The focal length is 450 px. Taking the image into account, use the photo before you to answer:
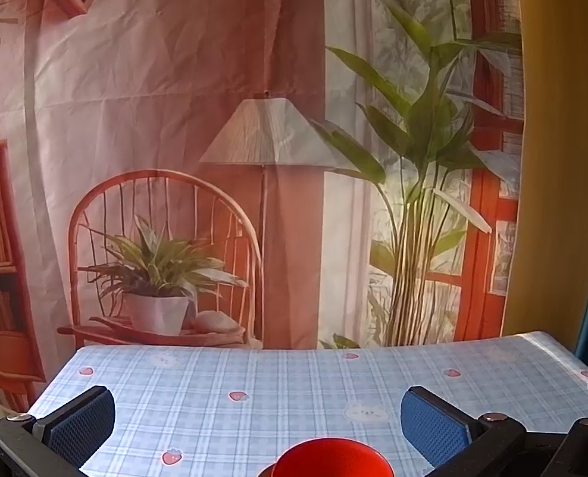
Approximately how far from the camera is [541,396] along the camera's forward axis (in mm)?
623

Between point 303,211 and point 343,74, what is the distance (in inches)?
10.63

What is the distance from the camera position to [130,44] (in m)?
0.763

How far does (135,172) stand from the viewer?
824 mm

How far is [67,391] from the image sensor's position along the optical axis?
0.622m

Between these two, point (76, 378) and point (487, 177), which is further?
point (487, 177)

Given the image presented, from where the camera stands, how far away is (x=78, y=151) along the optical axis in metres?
0.814

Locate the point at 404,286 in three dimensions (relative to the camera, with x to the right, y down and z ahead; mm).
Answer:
(223, 93, 873)

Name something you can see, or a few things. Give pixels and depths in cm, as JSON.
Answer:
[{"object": "checked worktop", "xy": [265, 407], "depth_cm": 61.7}, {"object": "blue checked tablecloth", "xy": [294, 407], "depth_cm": 62.0}, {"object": "printed room backdrop", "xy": [205, 122], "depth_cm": 79.9}]

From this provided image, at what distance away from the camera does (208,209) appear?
33.07 inches

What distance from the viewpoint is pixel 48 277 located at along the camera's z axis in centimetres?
89.0

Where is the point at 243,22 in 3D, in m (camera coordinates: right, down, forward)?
(-0.085, -0.403, 0.753)

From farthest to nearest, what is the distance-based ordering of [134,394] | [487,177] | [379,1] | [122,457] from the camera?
[487,177], [379,1], [134,394], [122,457]

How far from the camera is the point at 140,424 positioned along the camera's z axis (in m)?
0.560

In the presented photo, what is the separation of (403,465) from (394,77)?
64.6 cm

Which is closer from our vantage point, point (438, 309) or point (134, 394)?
point (134, 394)

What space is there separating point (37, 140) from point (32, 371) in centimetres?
57.5

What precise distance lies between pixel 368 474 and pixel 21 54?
3.228ft
